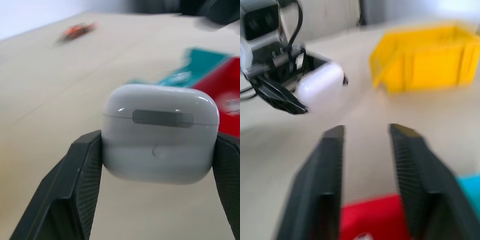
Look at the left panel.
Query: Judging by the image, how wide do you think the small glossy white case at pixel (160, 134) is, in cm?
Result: roughly 4.9 centimeters
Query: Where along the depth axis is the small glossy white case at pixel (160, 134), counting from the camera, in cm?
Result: roughly 8.6 centimeters
